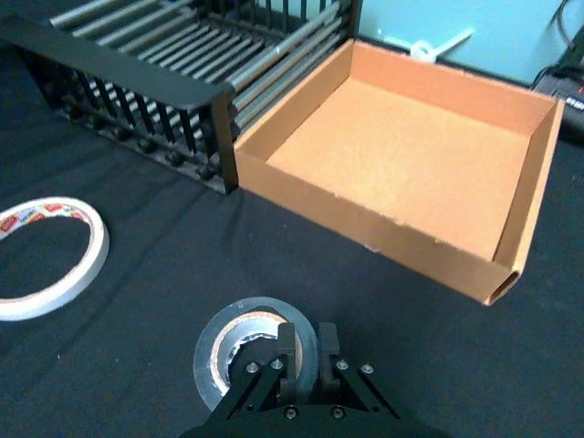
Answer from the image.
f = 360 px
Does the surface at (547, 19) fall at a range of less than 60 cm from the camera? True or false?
true
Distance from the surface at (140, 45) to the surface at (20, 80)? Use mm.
136 mm
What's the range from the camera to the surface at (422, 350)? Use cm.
21 cm
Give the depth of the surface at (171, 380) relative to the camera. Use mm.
194 mm
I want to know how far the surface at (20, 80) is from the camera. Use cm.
39 cm
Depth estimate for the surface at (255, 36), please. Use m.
0.43 m
